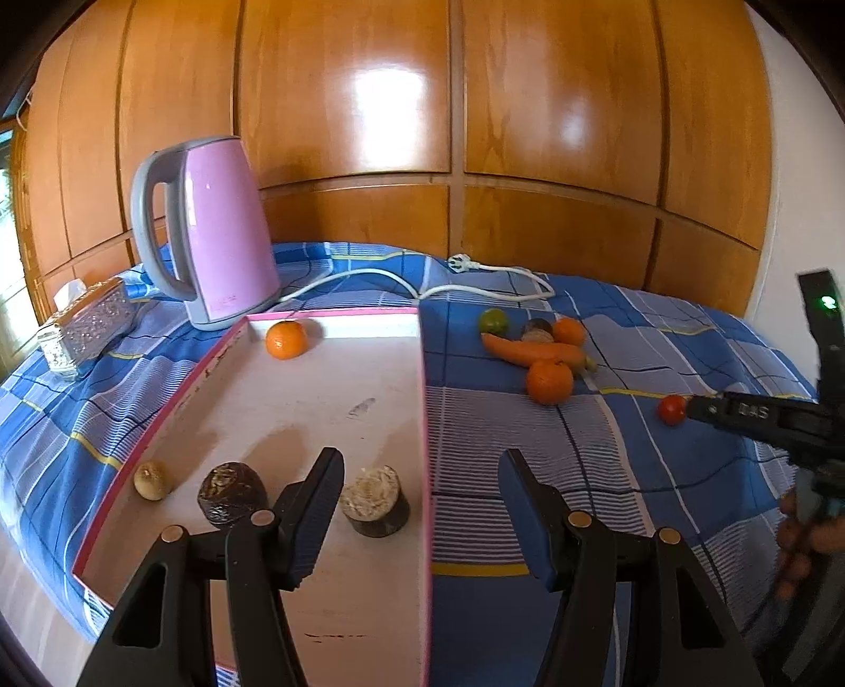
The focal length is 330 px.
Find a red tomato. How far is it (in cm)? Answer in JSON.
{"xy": [673, 406], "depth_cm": 21.6}
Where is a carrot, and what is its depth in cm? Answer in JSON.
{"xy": [523, 354], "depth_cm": 28.7}
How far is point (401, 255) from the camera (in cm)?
50.3
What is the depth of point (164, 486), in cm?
14.7
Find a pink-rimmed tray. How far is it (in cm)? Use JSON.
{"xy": [353, 395], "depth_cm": 24.8}
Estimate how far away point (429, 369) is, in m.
0.29
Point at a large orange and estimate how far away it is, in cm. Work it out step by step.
Pixel: (285, 340)
Opposite edges: (286, 321), (286, 359)
Apparent span = 359 - 321 = 38 px
Actual span ≈ 3.5 cm
Depth = focal length × actual span / apparent span = 330 × 3.5 / 38 = 30.4 cm
